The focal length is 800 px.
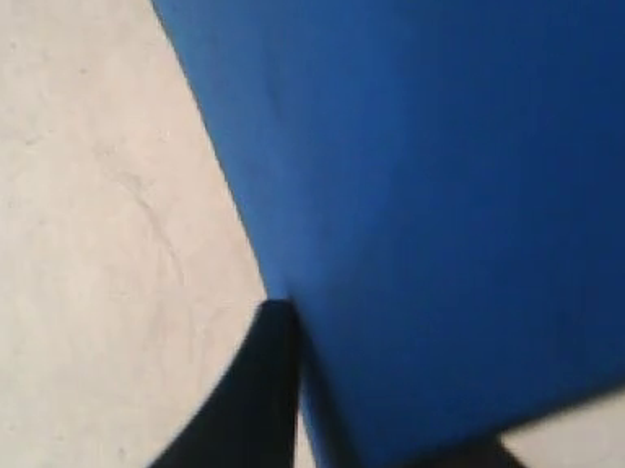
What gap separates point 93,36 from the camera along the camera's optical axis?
0.173 metres

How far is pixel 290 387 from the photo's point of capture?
99 millimetres

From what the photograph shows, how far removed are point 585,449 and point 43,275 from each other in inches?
4.47

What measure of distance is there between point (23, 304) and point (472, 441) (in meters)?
0.123

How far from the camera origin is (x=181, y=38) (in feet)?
0.524

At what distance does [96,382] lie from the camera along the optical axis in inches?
6.70

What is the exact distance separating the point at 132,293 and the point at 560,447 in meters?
0.087

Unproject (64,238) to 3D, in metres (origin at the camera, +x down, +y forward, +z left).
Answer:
(0.001, 0.175, 0.053)

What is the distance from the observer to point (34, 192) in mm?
178

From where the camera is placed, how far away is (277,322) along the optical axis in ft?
0.362

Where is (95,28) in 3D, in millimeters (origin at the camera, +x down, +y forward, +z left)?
(-45, 173, 47)

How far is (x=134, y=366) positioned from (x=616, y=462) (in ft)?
0.300

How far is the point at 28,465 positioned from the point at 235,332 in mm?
56

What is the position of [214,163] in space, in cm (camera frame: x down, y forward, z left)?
(-1.4, 16.0, 2.0)

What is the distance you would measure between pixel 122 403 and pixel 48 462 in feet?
0.072

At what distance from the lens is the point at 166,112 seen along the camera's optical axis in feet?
0.542

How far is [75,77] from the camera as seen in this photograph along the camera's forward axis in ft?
0.574

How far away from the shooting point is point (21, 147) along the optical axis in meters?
0.180
